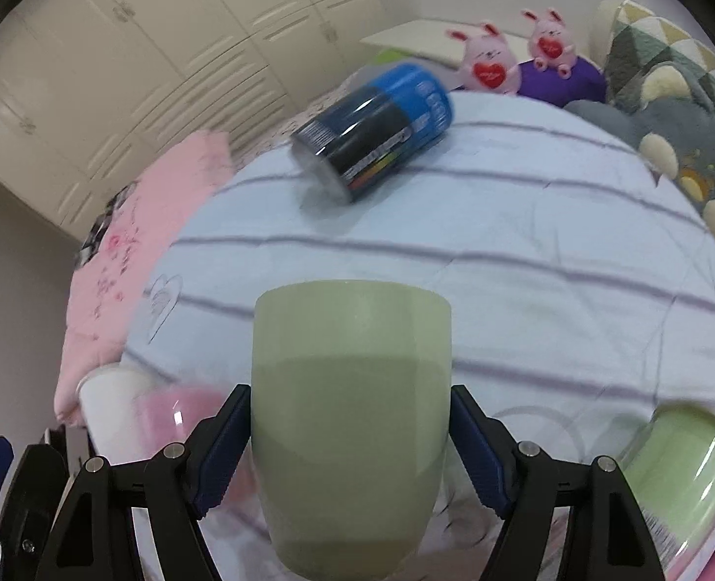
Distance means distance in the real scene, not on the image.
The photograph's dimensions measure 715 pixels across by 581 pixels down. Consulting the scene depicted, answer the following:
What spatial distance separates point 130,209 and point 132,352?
3.007ft

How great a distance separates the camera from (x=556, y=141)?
171 mm

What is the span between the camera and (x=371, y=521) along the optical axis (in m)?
0.074

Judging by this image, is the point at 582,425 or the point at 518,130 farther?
the point at 518,130

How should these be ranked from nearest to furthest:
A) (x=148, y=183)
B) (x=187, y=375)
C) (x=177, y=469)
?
1. (x=177, y=469)
2. (x=187, y=375)
3. (x=148, y=183)

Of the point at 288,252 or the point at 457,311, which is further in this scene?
the point at 288,252

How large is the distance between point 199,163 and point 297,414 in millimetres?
1034

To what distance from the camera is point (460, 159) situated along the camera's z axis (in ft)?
0.632

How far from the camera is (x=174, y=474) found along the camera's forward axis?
0.058 m

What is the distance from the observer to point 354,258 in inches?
7.38

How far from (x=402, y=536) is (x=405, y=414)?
0.048 m

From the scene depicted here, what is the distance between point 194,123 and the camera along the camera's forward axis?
4.244 feet

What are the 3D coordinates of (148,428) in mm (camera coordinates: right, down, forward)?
(-114, 73, 123)

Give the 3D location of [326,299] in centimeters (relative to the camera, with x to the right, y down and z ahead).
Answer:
(-0.9, 0.2, 8.5)

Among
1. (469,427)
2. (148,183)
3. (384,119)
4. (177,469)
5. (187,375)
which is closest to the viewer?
(177,469)

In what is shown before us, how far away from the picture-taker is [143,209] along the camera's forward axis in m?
0.792

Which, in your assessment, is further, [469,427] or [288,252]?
[288,252]

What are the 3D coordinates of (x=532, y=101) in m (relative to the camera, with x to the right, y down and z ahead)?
(0.157, -0.173, 0.199)

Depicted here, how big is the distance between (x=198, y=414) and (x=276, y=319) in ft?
0.286

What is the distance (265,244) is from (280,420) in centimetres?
16.5

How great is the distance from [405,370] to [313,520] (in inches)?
2.26

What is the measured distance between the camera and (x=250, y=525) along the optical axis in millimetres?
130

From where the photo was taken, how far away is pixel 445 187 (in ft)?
0.611
